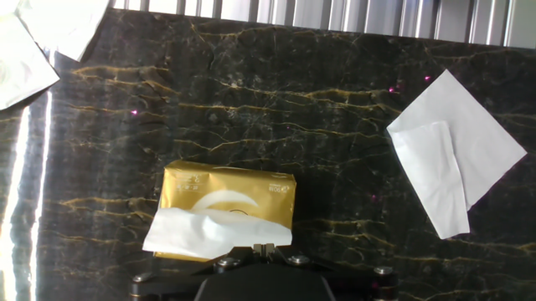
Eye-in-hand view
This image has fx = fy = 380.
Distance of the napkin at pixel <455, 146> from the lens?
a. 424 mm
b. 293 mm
a.

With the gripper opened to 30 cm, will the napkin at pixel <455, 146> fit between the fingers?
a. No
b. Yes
b.

